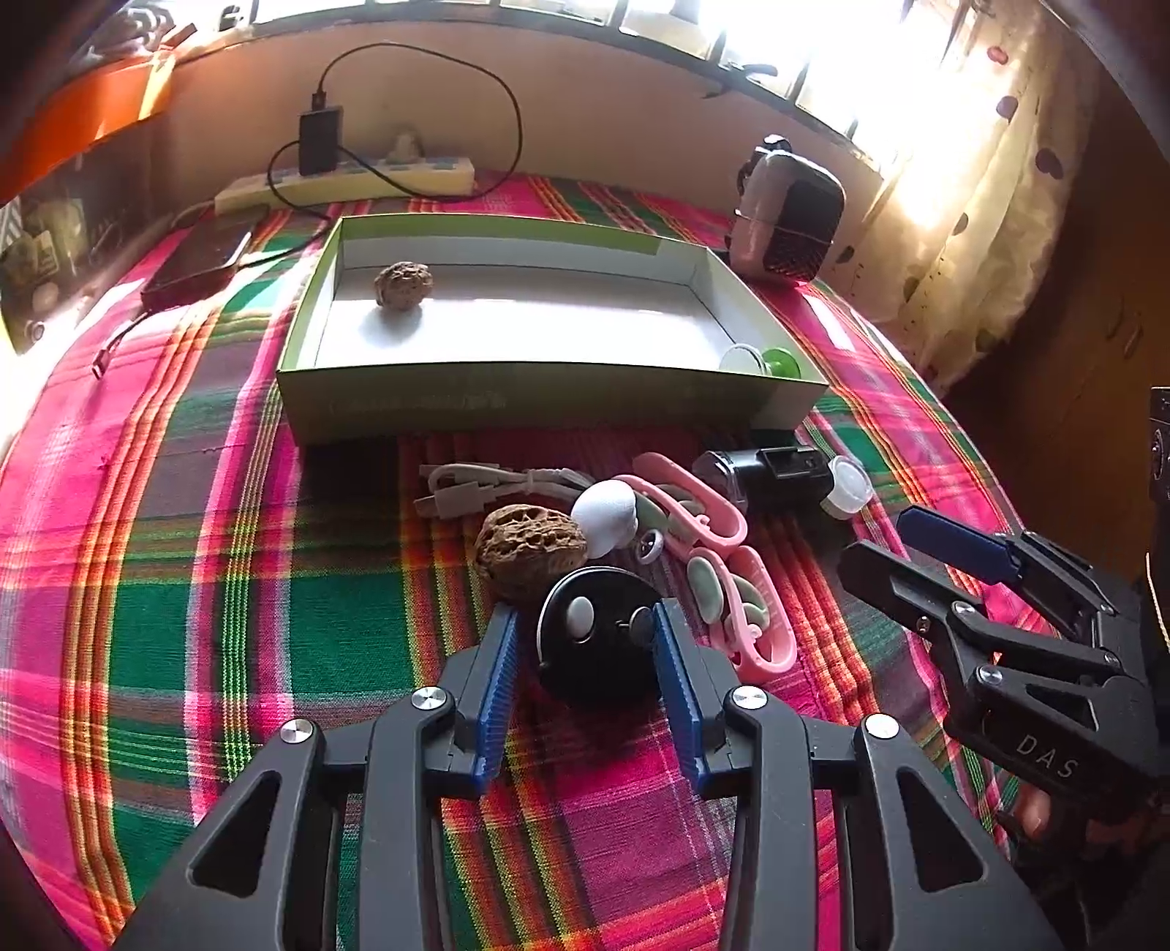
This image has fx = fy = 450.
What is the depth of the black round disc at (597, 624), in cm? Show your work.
Actual size ~ 3.6 cm
Edge pixels: (594, 703), (601, 565)
Apparent size = sqrt((601 - 594)**2 + (703 - 565)**2) = 138 px
Depth = focal length * actual size / apparent size = 450 * 3.6 / 138 = 11.7 cm
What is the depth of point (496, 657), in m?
0.09
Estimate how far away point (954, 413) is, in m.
0.68
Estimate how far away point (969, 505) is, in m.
0.25
